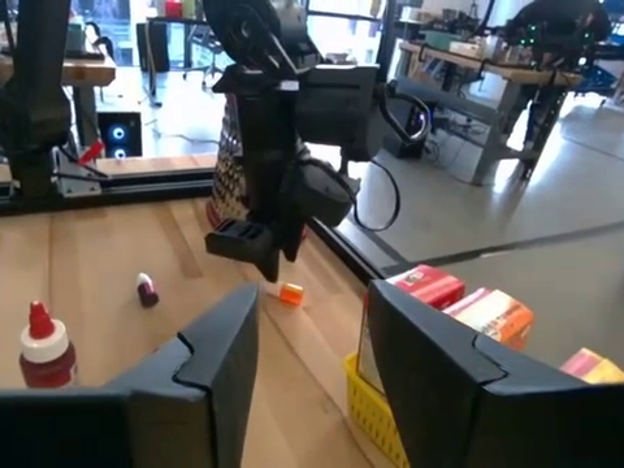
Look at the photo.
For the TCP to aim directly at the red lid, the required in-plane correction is 16.7 cm to the left and 9.7 cm down.
